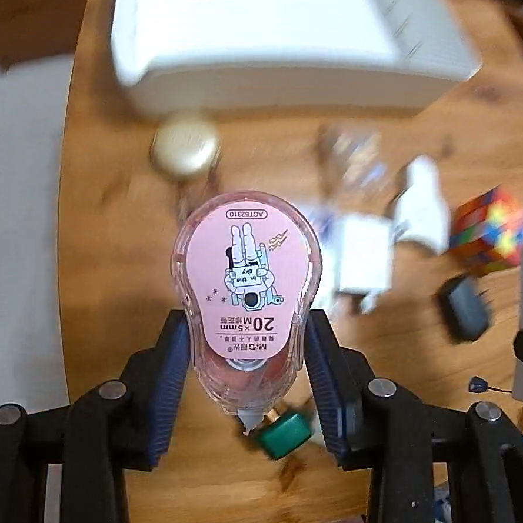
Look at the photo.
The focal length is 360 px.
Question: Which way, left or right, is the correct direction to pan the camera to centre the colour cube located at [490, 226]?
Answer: Right

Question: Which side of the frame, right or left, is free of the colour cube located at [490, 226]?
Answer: Left

